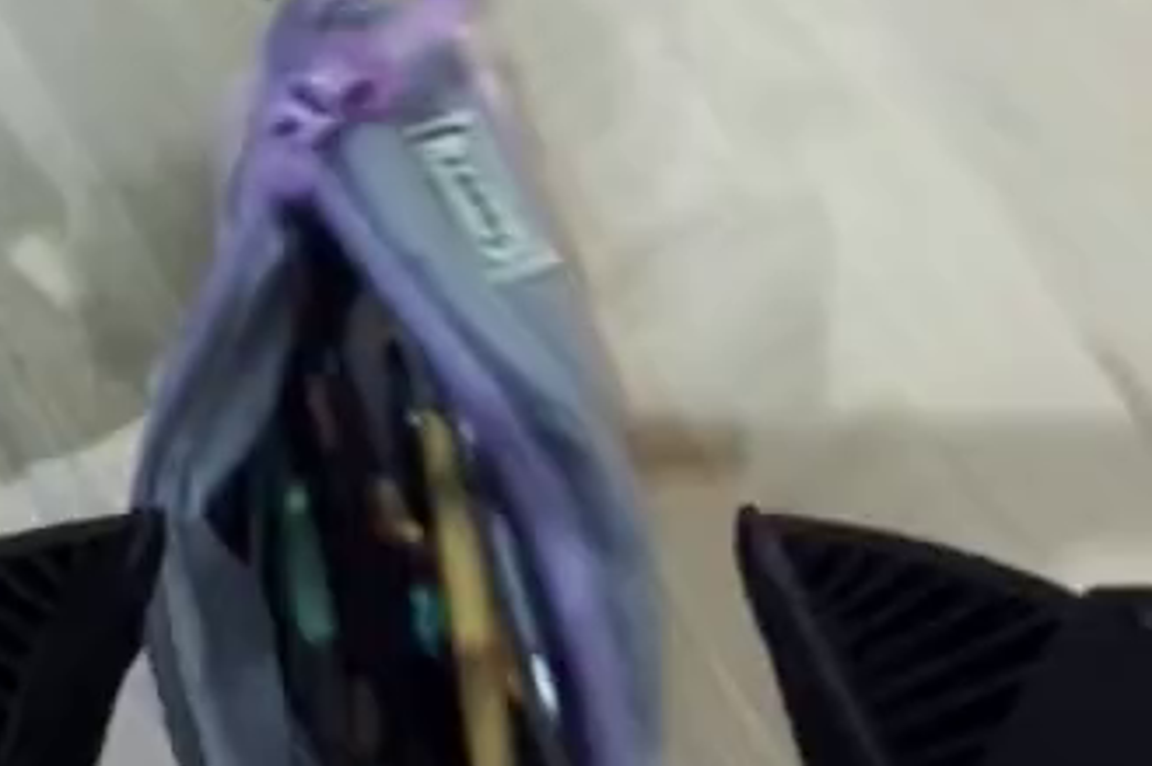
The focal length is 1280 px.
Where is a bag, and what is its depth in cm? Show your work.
Position in the image: (390, 264)
Endpoints: (141, 470), (628, 470)
Apparent size = 628 - 141 = 487 px
True size: about 9.4 cm
Distance = focal length * true size / apparent size = 1280 * 9.4 / 487 = 24.7 cm
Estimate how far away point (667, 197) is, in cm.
31.8
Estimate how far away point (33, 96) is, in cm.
34.5
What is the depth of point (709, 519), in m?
0.32
